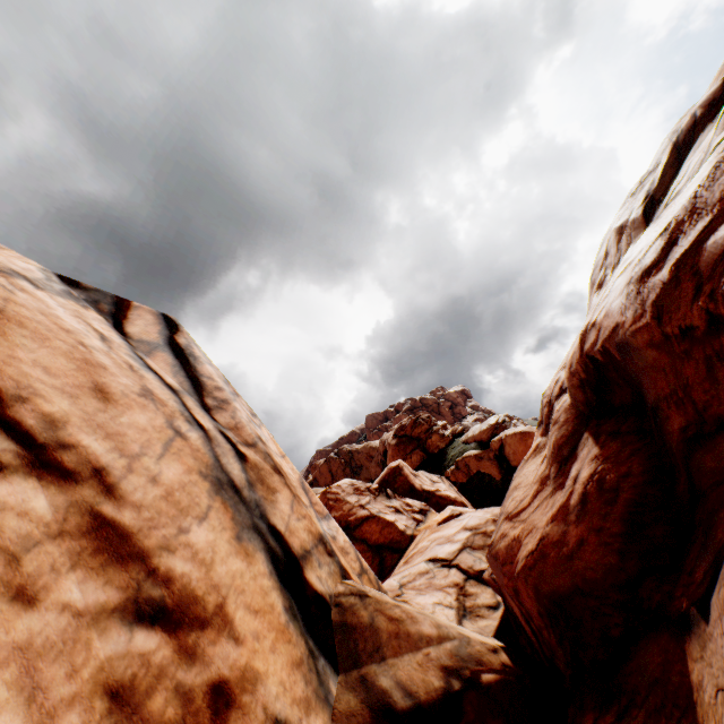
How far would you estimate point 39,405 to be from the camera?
4918mm

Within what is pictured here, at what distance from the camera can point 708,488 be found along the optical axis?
472cm

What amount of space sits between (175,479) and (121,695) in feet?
9.75

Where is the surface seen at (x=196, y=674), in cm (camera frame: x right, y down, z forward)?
(-207, 391, 453)

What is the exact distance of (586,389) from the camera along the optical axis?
7809 millimetres

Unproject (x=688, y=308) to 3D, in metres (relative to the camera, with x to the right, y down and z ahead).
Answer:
(4.05, -0.67, 4.49)

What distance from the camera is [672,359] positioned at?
5.02 metres

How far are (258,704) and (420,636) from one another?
3511mm

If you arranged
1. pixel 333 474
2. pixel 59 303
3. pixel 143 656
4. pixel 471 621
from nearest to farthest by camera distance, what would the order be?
pixel 143 656 → pixel 59 303 → pixel 471 621 → pixel 333 474

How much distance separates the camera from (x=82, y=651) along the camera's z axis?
144 inches

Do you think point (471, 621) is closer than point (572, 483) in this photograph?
No

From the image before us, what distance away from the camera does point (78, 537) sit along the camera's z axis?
433cm

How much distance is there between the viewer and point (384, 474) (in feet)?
88.9

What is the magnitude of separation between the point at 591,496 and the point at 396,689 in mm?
4825

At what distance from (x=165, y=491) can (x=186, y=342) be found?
5345 millimetres

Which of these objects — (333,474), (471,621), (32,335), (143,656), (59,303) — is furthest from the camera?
(333,474)

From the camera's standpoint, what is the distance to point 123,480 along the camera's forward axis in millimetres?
5340

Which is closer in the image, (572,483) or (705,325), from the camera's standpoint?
(705,325)

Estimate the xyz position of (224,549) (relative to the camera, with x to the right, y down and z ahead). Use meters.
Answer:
(-2.36, 3.22, 6.23)

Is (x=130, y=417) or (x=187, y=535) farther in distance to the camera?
(x=130, y=417)

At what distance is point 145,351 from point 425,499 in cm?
2237

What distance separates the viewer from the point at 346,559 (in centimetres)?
1043

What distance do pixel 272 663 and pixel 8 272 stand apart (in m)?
7.96
